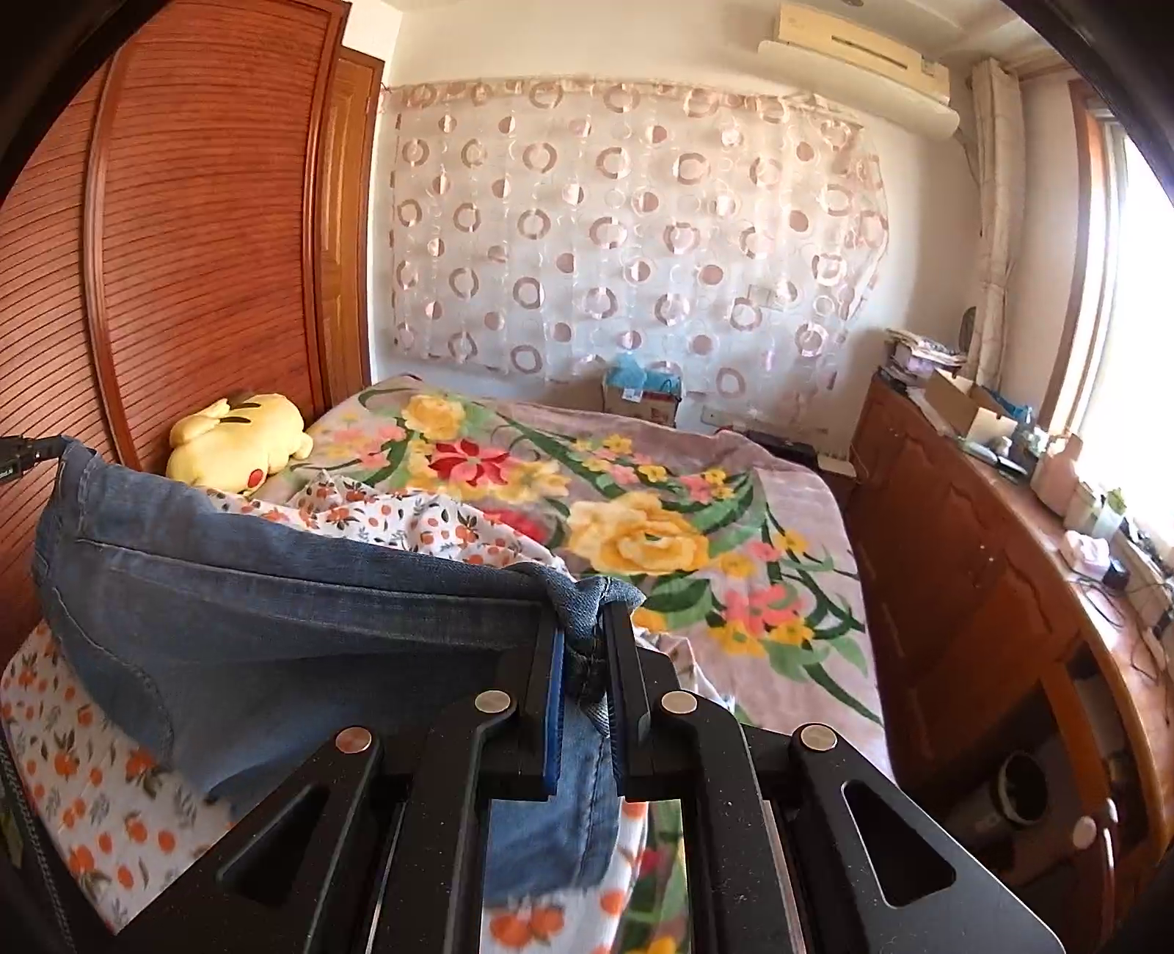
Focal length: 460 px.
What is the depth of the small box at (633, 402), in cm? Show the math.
Actual size ≈ 29.9 cm
Opposite edges: (603, 396), (677, 412)
Apparent size = √((677 - 603)² + (412 - 396)²) = 76 px
Distance = focal length × actual size / apparent size = 460 × 29.9 / 76 = 181.0 cm
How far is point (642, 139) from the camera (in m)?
1.371
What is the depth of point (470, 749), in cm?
6.6
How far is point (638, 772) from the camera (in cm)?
6.6
